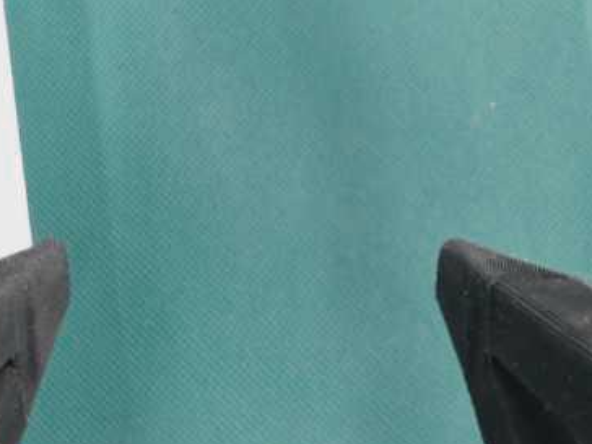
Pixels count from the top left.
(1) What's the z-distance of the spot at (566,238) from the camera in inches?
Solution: Roughly 9.6 inches
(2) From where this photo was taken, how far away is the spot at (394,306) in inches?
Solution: Roughly 9.5 inches
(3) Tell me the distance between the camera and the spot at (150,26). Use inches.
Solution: Roughly 9.8 inches
